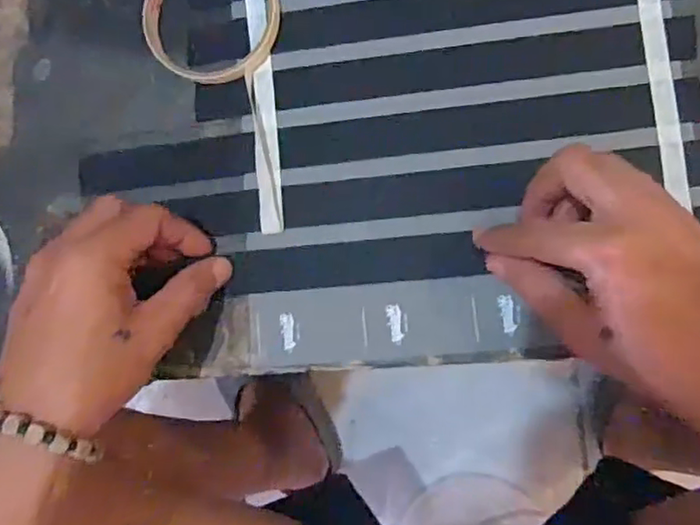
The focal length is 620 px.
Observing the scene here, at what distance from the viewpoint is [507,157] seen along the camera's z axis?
0.37 meters

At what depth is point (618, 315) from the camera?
0.27 m

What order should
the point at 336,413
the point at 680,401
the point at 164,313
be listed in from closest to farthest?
the point at 680,401
the point at 164,313
the point at 336,413

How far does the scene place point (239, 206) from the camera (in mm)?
368

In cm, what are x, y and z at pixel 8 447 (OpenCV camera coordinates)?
(-14.4, 7.7, 27.4)

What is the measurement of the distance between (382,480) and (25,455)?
53.8 centimetres

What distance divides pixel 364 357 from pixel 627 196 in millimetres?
168

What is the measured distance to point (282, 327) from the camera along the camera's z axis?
365 millimetres

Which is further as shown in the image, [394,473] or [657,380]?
[394,473]

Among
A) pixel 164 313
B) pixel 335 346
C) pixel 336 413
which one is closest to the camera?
pixel 164 313

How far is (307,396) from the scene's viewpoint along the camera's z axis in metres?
0.74

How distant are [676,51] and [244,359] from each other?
304mm

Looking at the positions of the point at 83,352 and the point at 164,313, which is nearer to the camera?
the point at 83,352

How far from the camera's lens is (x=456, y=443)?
742 millimetres

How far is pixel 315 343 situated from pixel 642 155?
214 mm

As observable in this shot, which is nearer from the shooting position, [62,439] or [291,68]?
[62,439]

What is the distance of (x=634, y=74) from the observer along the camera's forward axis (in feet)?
1.13

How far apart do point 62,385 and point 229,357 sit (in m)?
0.10

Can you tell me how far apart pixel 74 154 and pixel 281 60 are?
147mm

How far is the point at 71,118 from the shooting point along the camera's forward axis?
1.300 feet

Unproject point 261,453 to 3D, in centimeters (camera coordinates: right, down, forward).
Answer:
(-9.1, 19.5, 66.4)

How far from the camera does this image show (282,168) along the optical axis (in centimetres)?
36.8

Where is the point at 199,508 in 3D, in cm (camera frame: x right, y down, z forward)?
(-10.4, 16.8, 45.0)
